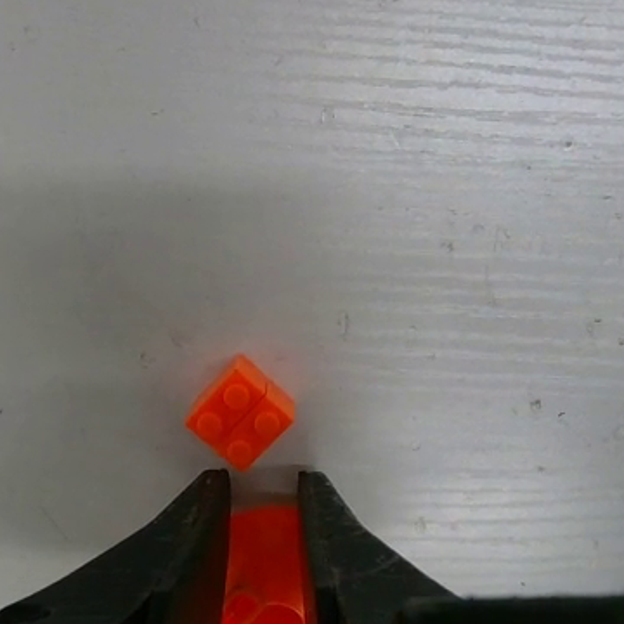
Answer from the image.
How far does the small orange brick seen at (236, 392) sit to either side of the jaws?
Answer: 0.4 centimeters left
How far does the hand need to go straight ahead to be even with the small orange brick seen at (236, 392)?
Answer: 0.5 centimeters
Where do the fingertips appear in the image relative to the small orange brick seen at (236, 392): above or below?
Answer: below
